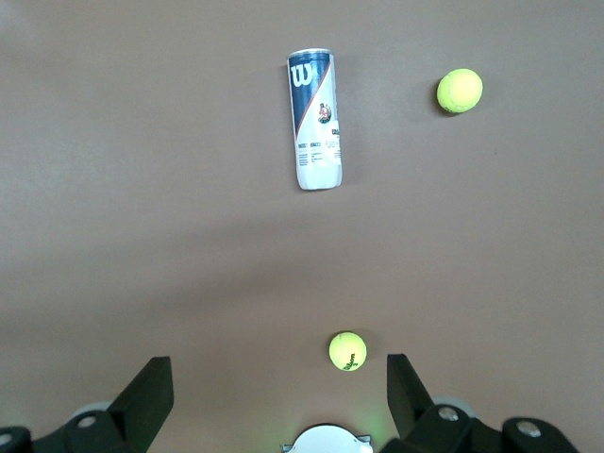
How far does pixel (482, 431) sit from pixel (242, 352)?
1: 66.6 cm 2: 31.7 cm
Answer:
1
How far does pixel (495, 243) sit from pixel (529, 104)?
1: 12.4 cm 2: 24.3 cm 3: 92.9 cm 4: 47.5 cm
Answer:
2
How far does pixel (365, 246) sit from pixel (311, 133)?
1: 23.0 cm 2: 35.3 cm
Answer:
1
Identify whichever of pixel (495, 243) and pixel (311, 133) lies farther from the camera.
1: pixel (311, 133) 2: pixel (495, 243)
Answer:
2
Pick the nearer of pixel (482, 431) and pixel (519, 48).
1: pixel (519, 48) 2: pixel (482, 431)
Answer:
2
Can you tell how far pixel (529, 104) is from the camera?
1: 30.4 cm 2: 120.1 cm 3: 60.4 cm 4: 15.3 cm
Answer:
3
